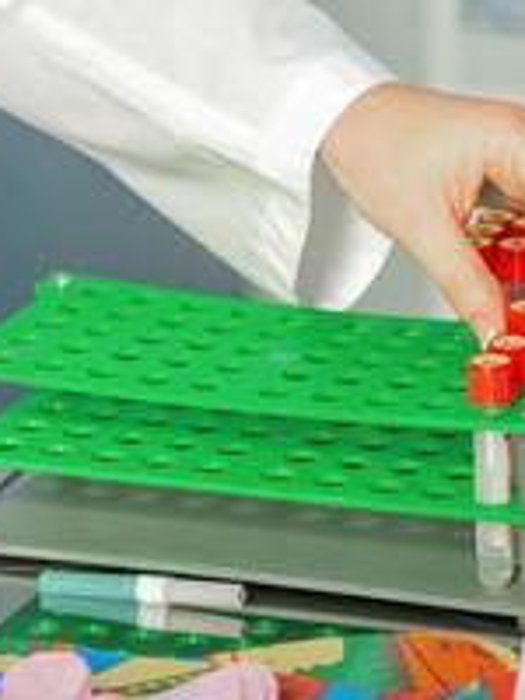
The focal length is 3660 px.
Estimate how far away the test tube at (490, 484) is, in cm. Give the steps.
Endpoints: (492, 353), (487, 587)
Actual size ≈ 7.4 cm
Size in pixels = √((492 - 487)² + (587 - 353)²) = 234 px
Distance = focal length · actual size / size in pixels = 3660 · 7.4 / 234 = 115.7 cm
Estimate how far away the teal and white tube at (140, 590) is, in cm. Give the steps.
Endpoints: (35, 580), (247, 596)
Actual size ≈ 6.9 cm
Size in pixels = √((247 - 35)² + (596 - 580)²) = 213 px
Distance = focal length · actual size / size in pixels = 3660 · 6.9 / 213 = 118.6 cm
